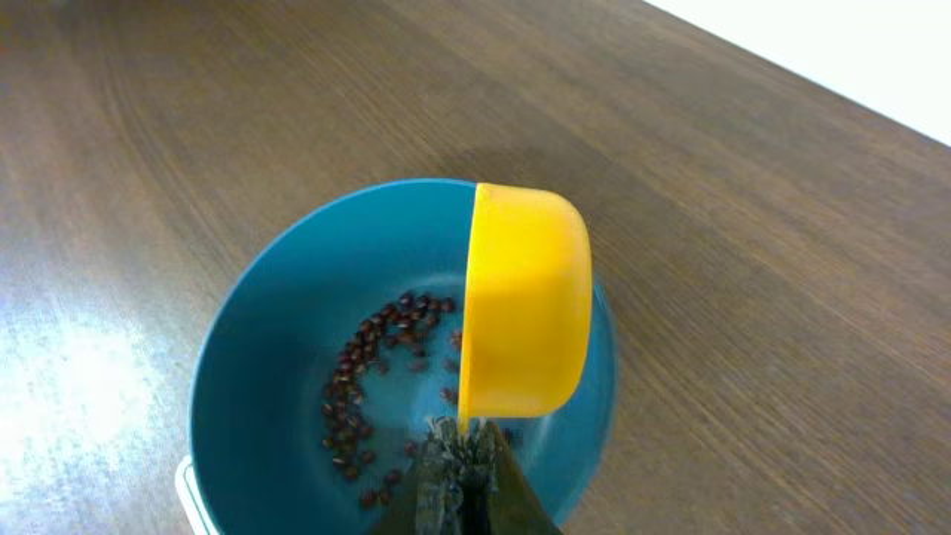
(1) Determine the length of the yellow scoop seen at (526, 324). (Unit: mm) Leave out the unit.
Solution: 49
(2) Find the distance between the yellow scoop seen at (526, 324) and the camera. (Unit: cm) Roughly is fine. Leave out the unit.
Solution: 9
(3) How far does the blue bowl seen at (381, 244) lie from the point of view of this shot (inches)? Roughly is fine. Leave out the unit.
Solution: 10
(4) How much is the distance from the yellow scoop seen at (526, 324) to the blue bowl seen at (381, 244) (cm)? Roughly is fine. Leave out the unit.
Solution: 17
